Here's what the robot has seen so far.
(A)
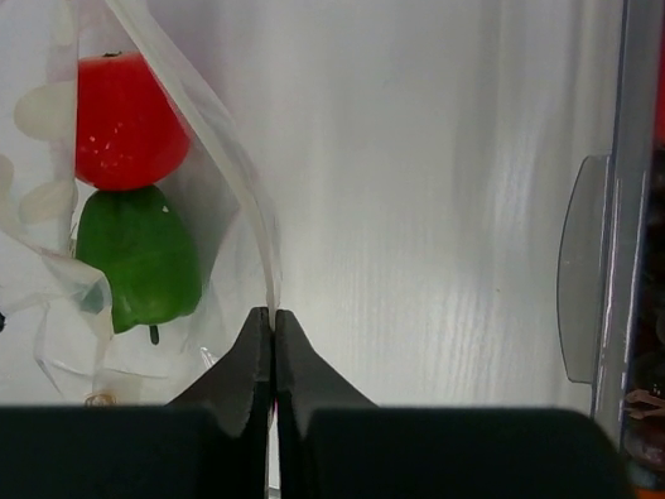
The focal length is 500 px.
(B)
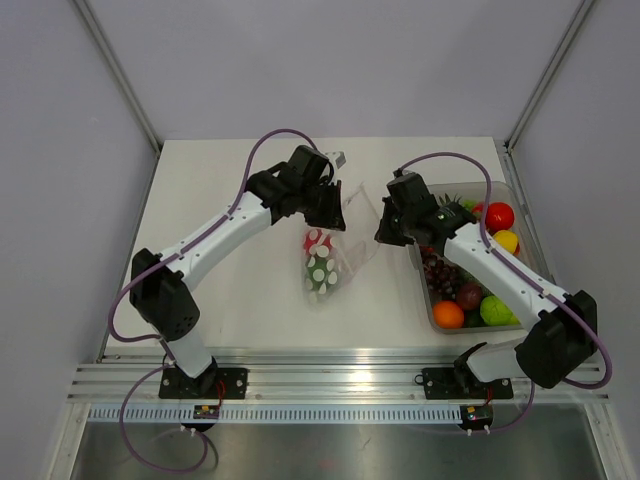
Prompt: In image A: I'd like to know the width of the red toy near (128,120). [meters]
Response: 0.054 metres.

